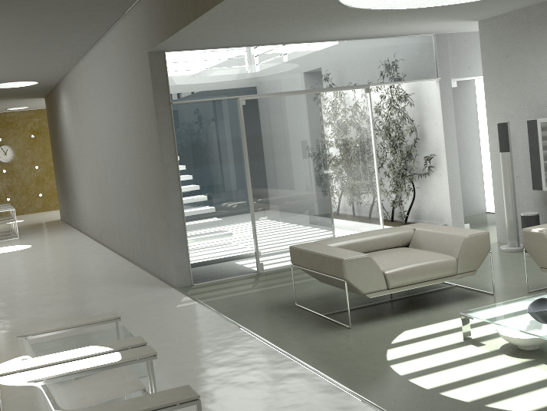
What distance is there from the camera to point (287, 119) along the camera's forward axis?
8.23m

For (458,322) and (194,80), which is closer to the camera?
(458,322)

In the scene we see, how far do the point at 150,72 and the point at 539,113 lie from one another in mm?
4341

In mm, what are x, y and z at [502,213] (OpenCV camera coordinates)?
(2773, 99, 8447)

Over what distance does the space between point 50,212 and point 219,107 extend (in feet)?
48.2

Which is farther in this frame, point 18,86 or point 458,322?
point 18,86

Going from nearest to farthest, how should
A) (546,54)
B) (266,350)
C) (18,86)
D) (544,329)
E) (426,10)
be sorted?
(544,329) → (266,350) → (426,10) → (546,54) → (18,86)

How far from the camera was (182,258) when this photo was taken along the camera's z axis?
7.82 m

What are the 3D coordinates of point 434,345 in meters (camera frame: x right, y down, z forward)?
(1.15, 1.00, 4.98)

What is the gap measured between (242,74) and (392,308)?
3.44 meters

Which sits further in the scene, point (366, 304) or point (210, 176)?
point (210, 176)

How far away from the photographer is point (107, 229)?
11.5 m

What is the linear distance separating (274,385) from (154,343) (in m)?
1.58

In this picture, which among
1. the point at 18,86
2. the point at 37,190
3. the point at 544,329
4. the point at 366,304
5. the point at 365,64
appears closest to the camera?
the point at 544,329

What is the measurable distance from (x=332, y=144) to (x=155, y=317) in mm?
3267

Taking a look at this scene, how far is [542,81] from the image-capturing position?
24.9 feet

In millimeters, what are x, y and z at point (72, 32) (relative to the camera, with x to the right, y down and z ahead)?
(-2718, -2336, 9001)

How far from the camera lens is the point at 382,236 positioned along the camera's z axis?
652 centimetres

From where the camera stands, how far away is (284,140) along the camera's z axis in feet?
27.0

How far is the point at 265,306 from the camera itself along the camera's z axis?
657cm

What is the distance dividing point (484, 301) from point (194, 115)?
375cm

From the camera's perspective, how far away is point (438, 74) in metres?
9.13

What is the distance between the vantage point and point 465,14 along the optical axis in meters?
7.61
